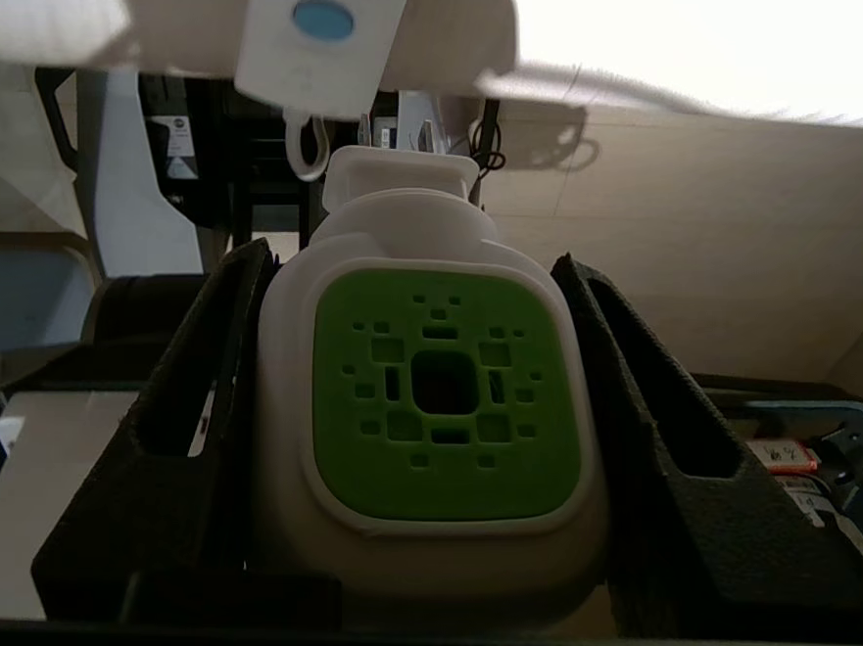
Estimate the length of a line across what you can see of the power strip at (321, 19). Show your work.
Real size ≈ 5.9 cm
Edge pixels: (248, 6), (394, 33)
Size in the image = sqrt((394 - 248)^2 + (33 - 6)^2) = 148 px
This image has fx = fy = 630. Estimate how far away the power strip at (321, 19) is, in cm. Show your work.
Distance = focal length * real size / size in the image = 630 * 5.9 / 148 = 25.1 cm
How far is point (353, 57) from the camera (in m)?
0.260
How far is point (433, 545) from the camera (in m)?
0.078
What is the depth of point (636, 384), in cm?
9.8
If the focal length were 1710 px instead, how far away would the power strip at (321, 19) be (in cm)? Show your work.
Distance = focal length * real size / size in the image = 1710 * 5.9 / 148 = 68.2 cm
